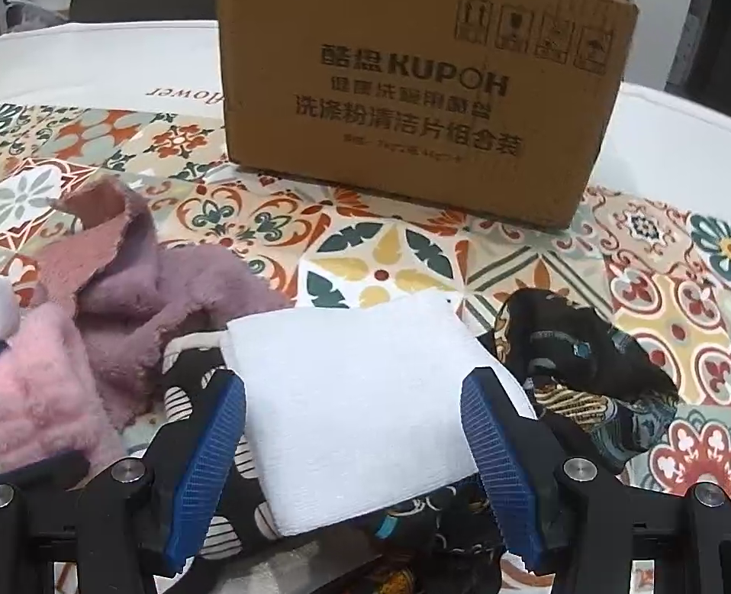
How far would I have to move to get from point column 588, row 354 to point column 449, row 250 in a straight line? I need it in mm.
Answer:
117 mm
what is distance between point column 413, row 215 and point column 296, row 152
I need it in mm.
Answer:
84 mm
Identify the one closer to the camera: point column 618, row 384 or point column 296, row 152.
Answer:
point column 618, row 384
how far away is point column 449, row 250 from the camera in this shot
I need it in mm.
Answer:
269 mm
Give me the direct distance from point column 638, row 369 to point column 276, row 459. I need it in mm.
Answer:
139 mm
